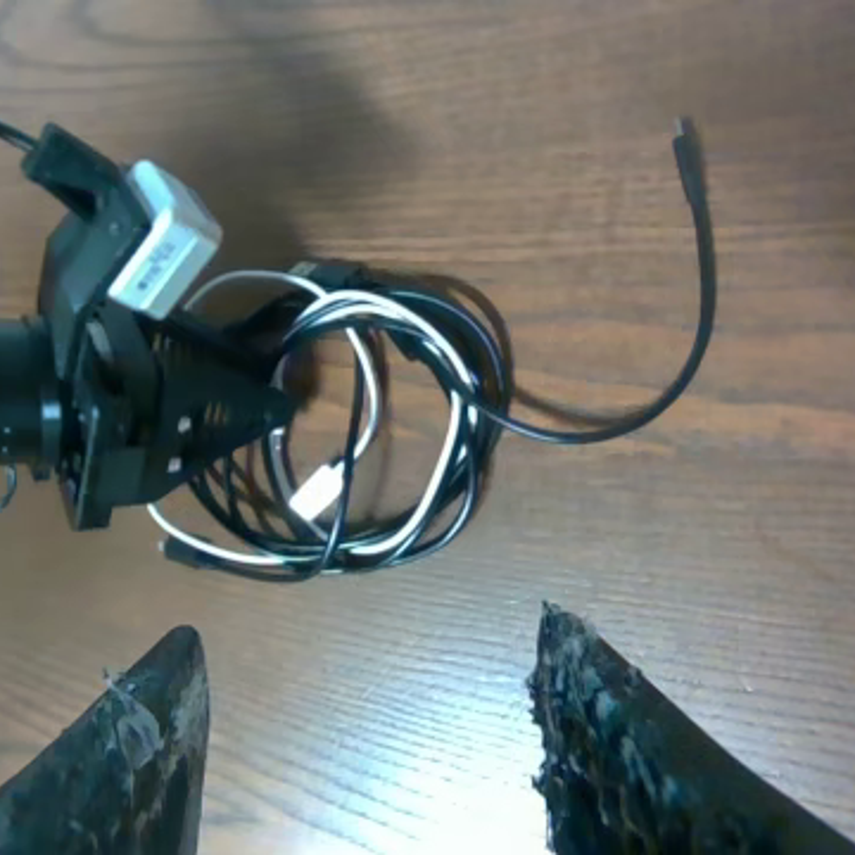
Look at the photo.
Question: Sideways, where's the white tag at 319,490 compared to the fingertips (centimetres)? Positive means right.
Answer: -1.6

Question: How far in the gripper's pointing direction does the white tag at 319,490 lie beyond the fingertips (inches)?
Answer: 9.2

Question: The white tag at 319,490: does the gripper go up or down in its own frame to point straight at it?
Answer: down

